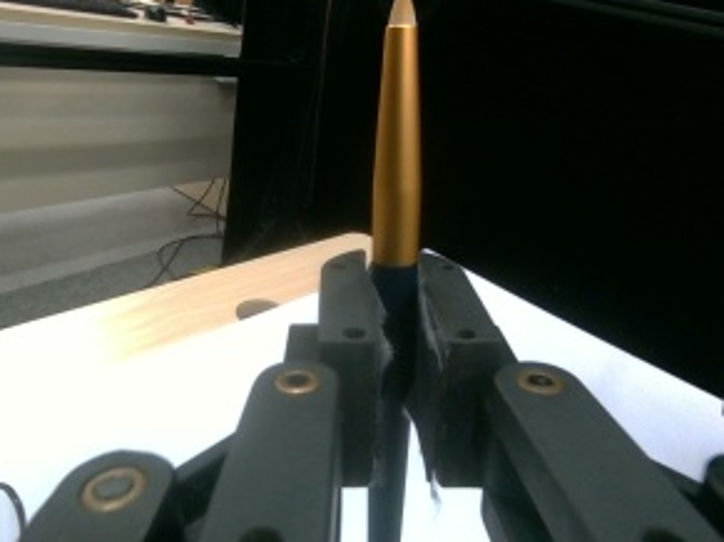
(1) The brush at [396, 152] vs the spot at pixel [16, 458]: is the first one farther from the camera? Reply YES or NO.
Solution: NO
